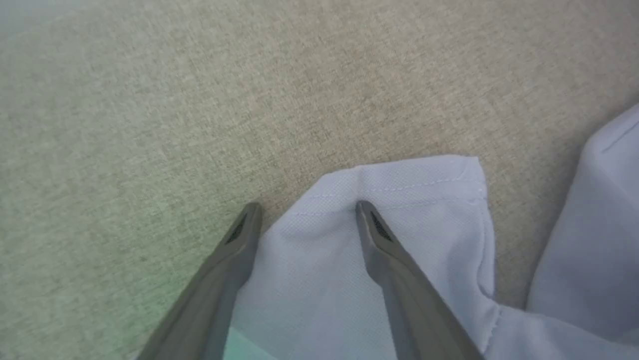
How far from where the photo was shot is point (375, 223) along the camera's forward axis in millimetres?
92

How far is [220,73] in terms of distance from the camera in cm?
11.2

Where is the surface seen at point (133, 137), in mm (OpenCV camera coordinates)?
(-79, -16, 104)

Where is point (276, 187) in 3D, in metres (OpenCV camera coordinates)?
(-0.018, 0.006, 0.106)

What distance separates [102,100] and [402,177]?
0.14m

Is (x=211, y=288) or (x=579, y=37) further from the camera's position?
(x=579, y=37)

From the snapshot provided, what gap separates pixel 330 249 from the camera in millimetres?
104

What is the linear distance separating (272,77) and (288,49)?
0.66 inches

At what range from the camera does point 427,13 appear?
127mm

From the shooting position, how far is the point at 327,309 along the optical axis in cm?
10.3

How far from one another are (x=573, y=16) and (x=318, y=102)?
0.17 metres

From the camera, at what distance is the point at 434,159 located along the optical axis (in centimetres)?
11.2

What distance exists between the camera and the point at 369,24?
123 millimetres

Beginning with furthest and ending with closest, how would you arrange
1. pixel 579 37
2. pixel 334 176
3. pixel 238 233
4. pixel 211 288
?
pixel 579 37, pixel 334 176, pixel 238 233, pixel 211 288

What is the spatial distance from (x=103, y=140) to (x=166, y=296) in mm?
71

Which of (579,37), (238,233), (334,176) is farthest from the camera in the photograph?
(579,37)

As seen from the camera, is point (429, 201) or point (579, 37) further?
point (579, 37)

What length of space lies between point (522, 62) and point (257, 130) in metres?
0.14

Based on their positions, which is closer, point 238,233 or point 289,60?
point 238,233

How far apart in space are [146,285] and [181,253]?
0.02 m

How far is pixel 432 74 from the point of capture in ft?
0.40

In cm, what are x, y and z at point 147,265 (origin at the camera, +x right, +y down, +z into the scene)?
(-6.8, 3.7, 9.7)

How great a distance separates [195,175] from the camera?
104 mm
